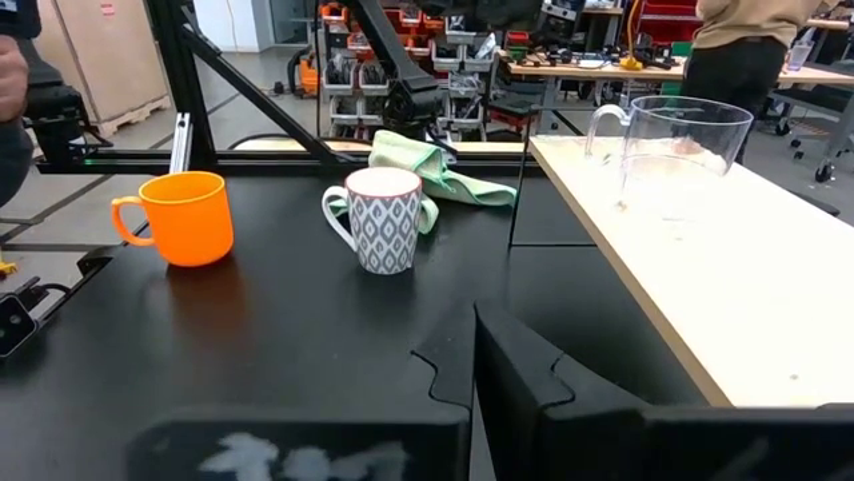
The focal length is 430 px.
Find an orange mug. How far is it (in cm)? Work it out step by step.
Pixel: (200, 246)
Edges: (117, 232), (229, 212)
Span in pixels = sqrt((229 - 117)**2 + (232 - 212)**2) = 114 px
Actual span ~ 12.7 cm
Distance = focal length * actual span / span in pixels = 430 * 12.7 / 114 = 47.9 cm
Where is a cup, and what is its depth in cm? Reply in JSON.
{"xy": [380, 194], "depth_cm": 45.2}
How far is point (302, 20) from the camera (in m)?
5.34
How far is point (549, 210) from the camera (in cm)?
66.4
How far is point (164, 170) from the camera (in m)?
0.75
